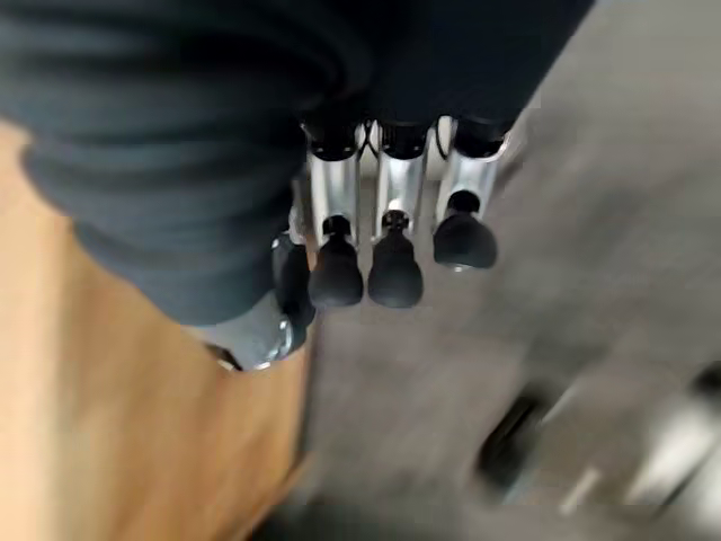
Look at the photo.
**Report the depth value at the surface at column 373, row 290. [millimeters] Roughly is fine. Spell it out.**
One hundred twenty millimetres

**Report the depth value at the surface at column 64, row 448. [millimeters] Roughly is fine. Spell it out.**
One hundred seventy-one millimetres

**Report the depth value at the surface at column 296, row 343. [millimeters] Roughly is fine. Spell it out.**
One hundred forty-one millimetres

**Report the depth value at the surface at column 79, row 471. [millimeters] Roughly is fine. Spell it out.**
One hundred eighty millimetres

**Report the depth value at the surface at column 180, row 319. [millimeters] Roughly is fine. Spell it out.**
One hundred five millimetres

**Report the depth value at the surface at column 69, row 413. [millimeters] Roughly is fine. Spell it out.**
One hundred seventy-one millimetres

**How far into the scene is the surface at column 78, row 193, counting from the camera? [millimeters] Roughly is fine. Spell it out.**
Seventy-eight millimetres

